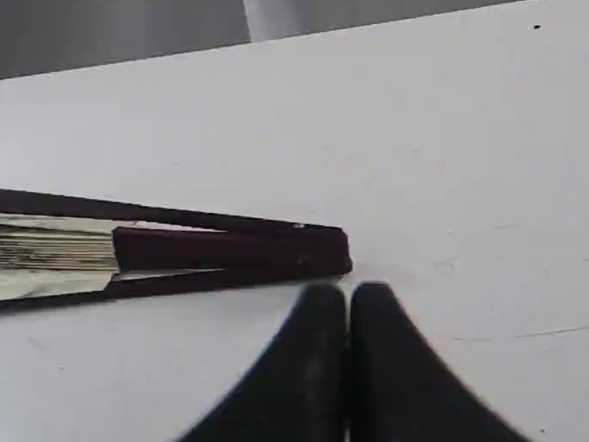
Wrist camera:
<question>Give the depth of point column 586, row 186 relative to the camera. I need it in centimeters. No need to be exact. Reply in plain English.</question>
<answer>The camera is 44 centimeters from point column 586, row 186.</answer>
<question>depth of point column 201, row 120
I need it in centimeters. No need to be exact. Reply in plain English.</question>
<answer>Estimated at 59 centimeters.</answer>
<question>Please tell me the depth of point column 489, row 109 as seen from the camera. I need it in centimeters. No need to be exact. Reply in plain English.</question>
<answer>Around 53 centimeters.</answer>
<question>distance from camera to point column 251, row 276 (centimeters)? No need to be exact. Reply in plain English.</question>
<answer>43 centimeters or so.</answer>
